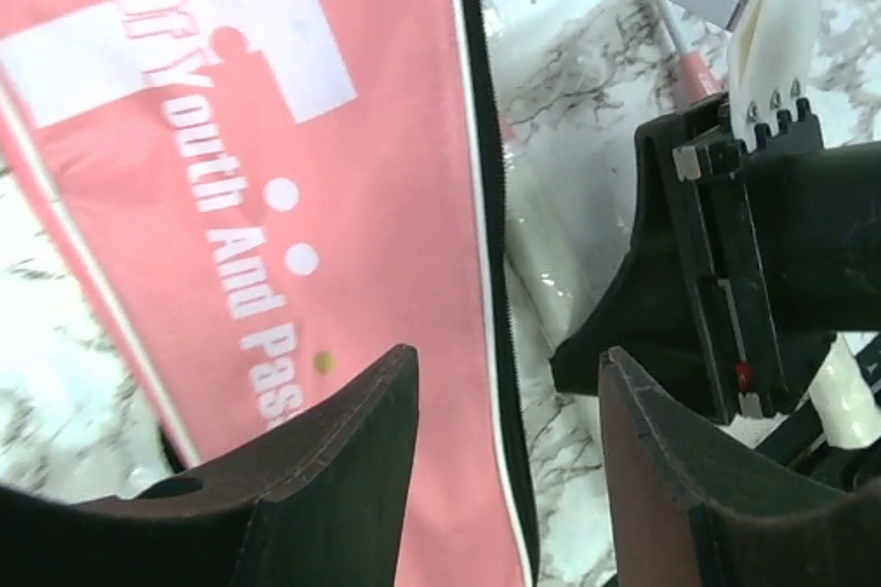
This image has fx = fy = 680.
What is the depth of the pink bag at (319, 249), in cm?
22.8
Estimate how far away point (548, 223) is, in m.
0.295
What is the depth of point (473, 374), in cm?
24.8
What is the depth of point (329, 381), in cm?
23.2
